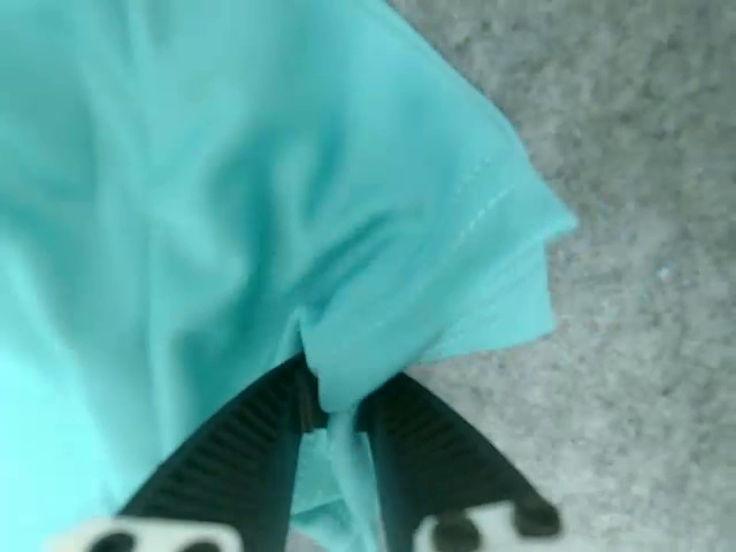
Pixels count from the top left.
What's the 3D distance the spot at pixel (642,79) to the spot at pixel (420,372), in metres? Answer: ~0.078 metres
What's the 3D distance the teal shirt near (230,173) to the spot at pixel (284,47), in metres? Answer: ~0.028 metres
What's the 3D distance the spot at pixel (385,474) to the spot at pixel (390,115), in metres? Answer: ~0.071 metres
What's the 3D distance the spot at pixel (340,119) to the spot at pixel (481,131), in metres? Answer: ~0.029 metres
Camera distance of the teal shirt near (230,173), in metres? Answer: ~0.113 metres
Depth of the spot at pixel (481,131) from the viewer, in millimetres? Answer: ~105 millimetres
